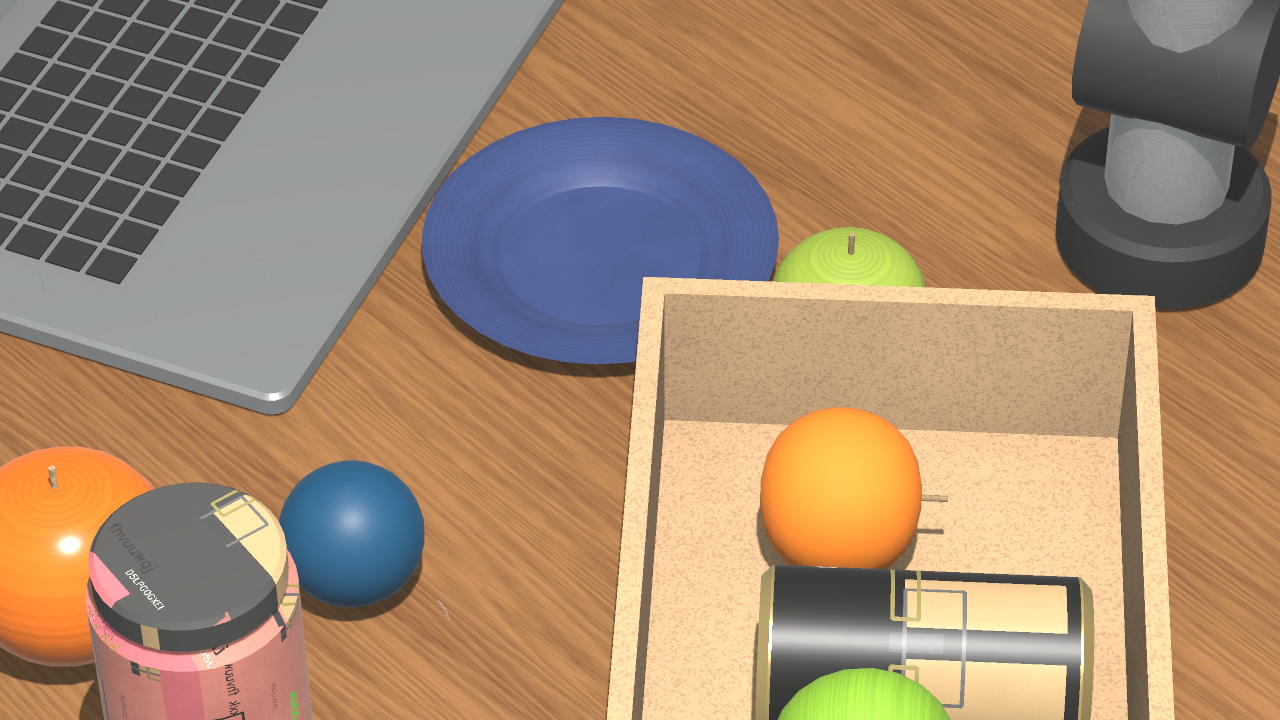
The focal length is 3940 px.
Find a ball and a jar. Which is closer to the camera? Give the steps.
Ball: pixel (353, 533), depth ≈ 148.8 cm
Jar: pixel (196, 610), depth ≈ 133.1 cm
Compare the depths: 133.1 < 148.8
Answer: jar
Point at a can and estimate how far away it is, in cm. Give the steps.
Position in the image: (931, 637)
Edges: (758, 642), (1093, 642)
Size in pixels = 1093 - 758 = 335 px
Physical size ≈ 12.1 cm
Distance = focal length * physical size / size in pixels = 3940 * 12.1 / 335 = 142.3 cm
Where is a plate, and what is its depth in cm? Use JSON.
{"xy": [590, 232], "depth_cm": 166.9}
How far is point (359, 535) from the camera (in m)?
1.489
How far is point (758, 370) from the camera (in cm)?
157.0
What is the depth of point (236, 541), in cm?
135.3
